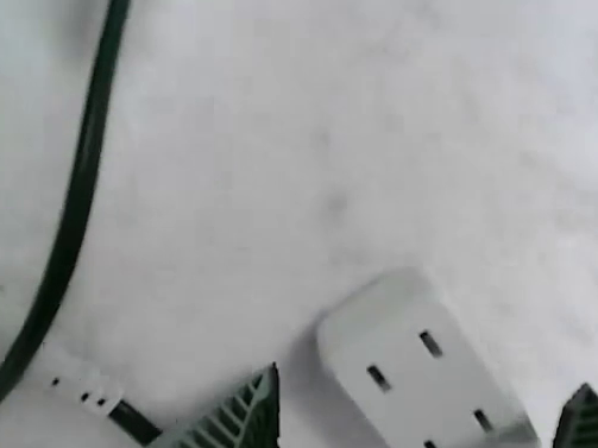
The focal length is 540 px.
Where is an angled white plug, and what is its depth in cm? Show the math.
Location: (455, 427)
Endpoints: (376, 429), (476, 354)
Apparent size = √((476 - 376)² + (429 - 354)²) = 125 px
True size ≈ 2.7 cm
Depth = focal length · true size / apparent size = 540 · 2.7 / 125 = 11.7 cm
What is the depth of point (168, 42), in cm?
9.5
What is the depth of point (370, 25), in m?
0.097
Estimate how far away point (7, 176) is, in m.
0.103
